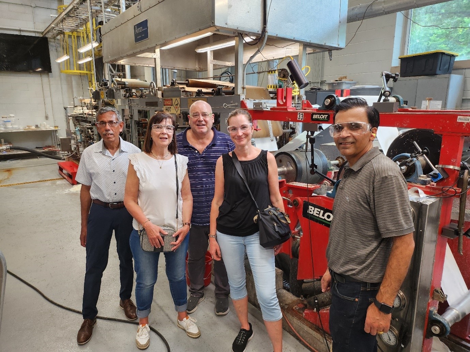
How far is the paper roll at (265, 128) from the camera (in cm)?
378.1
